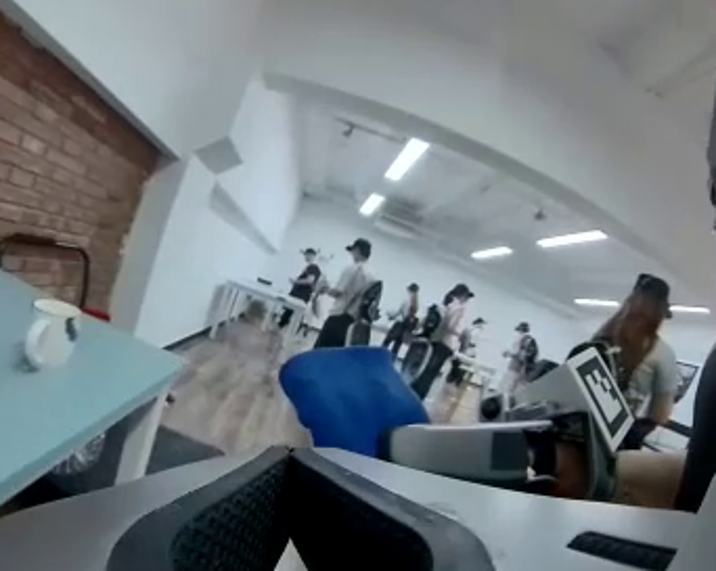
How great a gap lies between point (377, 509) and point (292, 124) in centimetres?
436.1

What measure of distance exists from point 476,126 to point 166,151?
5.971 ft

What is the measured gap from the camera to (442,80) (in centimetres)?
184.5

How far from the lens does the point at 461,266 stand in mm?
5763

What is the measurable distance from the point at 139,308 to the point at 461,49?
258.9cm

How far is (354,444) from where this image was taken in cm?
14.5

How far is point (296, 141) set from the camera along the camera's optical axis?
429.5 cm

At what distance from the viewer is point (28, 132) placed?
0.618m

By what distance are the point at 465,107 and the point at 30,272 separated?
7.989 feet

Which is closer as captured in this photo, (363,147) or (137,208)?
(137,208)

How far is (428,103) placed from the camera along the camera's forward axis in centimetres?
183.4

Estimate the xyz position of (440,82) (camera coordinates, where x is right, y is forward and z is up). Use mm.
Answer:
(563, 1843, 1262)

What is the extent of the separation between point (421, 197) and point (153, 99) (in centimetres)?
458.8

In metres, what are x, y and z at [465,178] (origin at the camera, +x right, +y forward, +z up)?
(1.468, 4.199, 1.414)

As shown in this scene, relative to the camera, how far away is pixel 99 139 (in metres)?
0.972

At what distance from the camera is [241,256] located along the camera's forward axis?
418.1cm

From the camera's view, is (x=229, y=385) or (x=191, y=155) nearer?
(x=191, y=155)

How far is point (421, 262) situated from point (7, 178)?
5542 mm

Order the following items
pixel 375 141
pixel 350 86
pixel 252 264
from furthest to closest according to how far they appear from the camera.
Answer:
pixel 252 264, pixel 375 141, pixel 350 86

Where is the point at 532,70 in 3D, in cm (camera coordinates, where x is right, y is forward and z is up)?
(129.0, 195.0, 148.8)

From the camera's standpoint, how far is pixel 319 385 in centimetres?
17.1

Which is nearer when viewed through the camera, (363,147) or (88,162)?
(88,162)

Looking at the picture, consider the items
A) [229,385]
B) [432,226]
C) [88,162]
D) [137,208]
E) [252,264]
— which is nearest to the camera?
[88,162]
